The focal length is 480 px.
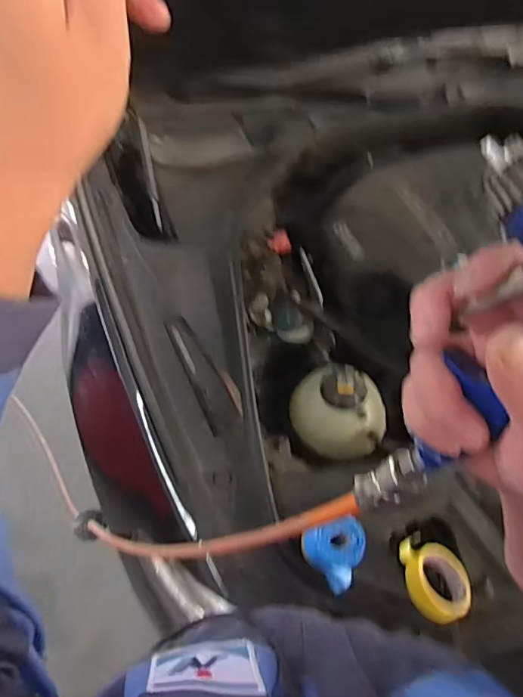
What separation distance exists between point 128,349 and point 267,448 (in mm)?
299

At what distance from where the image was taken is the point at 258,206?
1050 millimetres

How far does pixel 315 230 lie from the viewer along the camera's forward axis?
1121mm

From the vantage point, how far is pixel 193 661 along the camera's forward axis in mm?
286

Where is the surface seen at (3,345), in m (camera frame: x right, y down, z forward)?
(-0.136, -0.001, 0.254)

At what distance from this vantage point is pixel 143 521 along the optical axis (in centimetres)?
80.2

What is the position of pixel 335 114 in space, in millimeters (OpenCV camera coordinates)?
(180, -570, 1178)

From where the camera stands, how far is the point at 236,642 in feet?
1.018

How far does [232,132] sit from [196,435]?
75.0cm

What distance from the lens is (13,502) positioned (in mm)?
1418

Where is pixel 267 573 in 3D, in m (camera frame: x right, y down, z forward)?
(0.010, 0.344, 0.739)

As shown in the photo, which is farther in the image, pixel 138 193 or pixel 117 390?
pixel 138 193

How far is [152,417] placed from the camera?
2.624 feet

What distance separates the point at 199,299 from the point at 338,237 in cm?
36.1

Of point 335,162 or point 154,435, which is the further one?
point 335,162

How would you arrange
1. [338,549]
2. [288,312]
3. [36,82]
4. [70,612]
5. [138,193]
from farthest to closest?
1. [70,612]
2. [138,193]
3. [288,312]
4. [338,549]
5. [36,82]

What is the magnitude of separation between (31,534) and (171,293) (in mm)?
984

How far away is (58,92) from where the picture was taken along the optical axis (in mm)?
182

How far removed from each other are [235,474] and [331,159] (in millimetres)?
789

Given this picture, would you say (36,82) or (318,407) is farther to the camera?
(318,407)

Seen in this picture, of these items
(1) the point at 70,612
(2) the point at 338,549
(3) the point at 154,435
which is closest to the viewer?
(2) the point at 338,549

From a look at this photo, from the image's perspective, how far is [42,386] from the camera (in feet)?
4.838

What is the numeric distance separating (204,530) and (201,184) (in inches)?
28.59
